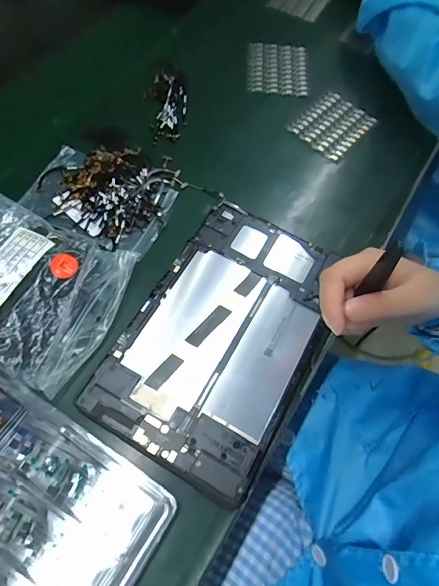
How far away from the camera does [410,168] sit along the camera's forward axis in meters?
0.48

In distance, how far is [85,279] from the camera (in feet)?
1.14

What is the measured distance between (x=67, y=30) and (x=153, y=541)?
128.9cm

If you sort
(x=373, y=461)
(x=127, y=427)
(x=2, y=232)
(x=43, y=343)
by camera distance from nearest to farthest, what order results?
(x=127, y=427) → (x=43, y=343) → (x=2, y=232) → (x=373, y=461)

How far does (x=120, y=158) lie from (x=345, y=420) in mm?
403

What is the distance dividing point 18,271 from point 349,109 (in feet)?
1.46

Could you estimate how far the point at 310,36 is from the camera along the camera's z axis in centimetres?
61.1

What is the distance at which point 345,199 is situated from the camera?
453 mm

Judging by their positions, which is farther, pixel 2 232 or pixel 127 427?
pixel 2 232

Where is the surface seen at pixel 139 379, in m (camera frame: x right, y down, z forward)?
(-0.066, 0.071, 0.321)

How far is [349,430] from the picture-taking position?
1.492 feet

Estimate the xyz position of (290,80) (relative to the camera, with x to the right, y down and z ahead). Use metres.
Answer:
(0.097, -0.291, 0.534)

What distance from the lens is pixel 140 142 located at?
0.46 metres

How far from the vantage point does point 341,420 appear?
463mm

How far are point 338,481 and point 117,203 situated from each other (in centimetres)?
38.5

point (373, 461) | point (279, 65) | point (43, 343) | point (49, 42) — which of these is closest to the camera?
point (43, 343)

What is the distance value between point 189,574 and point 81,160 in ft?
1.35

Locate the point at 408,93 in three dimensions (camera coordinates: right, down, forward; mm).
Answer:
(240, -253, 496)

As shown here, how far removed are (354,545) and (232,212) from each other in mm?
336

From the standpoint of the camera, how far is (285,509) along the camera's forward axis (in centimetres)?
47.7

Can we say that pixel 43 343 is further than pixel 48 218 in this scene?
No

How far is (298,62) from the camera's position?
54.9cm

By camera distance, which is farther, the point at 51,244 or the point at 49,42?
the point at 49,42
